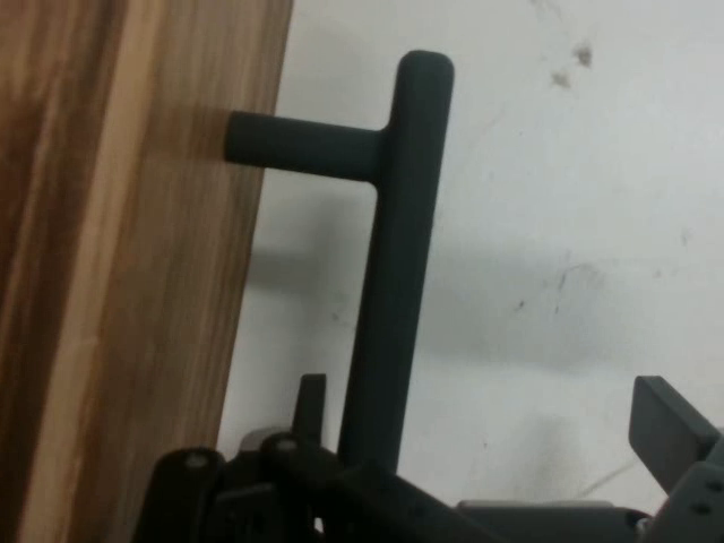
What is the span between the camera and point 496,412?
0.233 m

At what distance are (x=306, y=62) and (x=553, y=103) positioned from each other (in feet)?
0.296

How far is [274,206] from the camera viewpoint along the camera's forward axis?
24.6 cm

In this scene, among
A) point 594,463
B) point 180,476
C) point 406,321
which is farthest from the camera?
point 594,463

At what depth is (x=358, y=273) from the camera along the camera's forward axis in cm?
24.2

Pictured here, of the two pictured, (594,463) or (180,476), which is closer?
(180,476)

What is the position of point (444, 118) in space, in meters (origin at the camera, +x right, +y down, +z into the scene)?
(0.020, -0.037, 0.168)

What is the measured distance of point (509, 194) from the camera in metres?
0.241

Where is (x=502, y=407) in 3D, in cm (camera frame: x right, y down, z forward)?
(4.7, 4.7, 23.3)

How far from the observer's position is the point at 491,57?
0.247m

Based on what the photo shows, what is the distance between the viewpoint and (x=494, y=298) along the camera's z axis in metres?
0.237

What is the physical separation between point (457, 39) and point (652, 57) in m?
0.068

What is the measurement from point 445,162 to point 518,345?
69 mm

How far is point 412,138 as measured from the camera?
0.164 metres

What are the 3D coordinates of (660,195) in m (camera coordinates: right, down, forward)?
(0.103, -0.026, 0.238)

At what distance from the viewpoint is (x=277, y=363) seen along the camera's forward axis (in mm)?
239

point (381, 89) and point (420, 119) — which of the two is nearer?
point (420, 119)

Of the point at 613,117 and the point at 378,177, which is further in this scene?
the point at 613,117

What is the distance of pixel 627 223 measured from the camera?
0.238 m

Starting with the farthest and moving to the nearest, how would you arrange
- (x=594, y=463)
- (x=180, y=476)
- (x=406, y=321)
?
(x=594, y=463) → (x=406, y=321) → (x=180, y=476)

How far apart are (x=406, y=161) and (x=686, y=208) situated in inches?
4.90

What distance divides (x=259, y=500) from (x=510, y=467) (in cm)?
13.3
